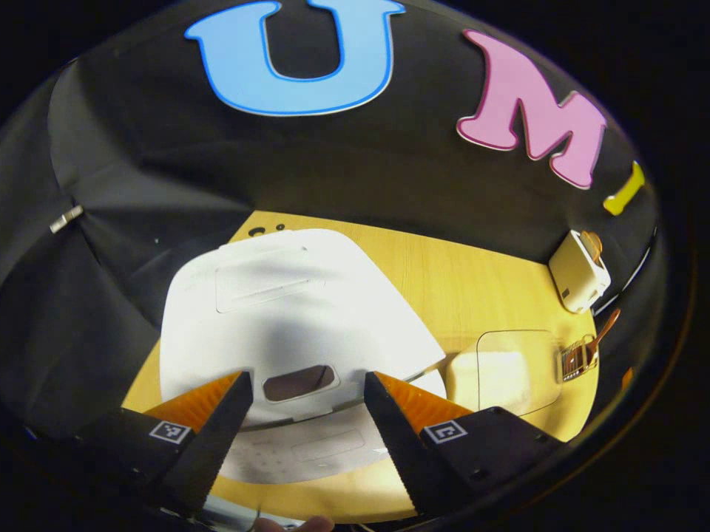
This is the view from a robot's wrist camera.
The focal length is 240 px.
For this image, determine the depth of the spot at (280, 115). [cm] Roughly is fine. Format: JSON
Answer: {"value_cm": 29}
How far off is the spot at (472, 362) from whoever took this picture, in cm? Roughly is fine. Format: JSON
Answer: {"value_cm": 32}
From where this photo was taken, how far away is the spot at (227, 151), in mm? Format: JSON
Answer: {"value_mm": 368}
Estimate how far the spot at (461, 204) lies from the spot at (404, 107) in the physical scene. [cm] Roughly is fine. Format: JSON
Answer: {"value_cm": 27}
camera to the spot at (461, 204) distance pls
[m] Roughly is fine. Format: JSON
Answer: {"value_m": 0.47}
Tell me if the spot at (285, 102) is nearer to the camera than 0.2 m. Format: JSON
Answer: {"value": false}
